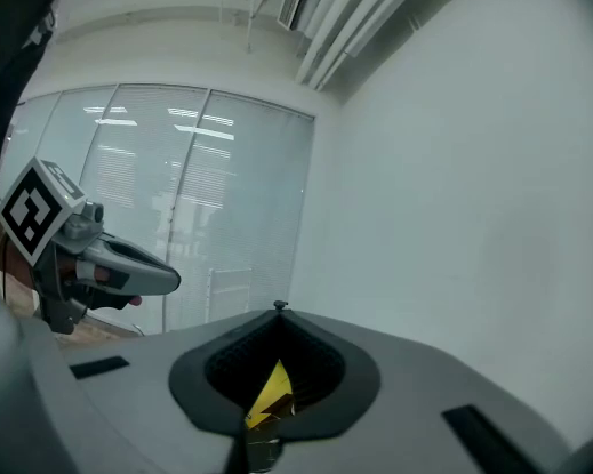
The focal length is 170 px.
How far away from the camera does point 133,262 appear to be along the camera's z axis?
0.429 feet

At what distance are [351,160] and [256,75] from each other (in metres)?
1.31

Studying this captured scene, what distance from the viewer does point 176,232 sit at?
1.23 meters

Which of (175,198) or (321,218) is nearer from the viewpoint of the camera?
(175,198)

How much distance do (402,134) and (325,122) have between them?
0.99 meters

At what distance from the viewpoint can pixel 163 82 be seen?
1.01 meters

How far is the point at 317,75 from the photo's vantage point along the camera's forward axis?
1335mm

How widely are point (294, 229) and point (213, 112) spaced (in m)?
1.32

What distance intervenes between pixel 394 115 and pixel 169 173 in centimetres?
176.0

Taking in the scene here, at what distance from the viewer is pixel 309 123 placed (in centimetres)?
154.4

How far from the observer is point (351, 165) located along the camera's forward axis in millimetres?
1324

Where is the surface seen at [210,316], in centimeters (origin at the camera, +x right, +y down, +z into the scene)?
(-50.3, 48.5, 91.7)

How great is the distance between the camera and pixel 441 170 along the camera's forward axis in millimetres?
623

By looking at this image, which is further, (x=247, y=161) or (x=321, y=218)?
(x=321, y=218)

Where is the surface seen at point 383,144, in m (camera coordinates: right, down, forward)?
(0.585, -0.603, 0.996)

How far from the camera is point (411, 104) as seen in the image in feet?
2.52

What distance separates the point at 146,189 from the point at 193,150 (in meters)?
0.53

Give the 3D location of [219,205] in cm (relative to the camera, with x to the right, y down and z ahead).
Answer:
(-63.3, -26.2, 133.2)

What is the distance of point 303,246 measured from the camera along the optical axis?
154.4 cm

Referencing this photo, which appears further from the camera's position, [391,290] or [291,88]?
[291,88]

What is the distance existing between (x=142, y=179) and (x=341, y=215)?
5.604ft
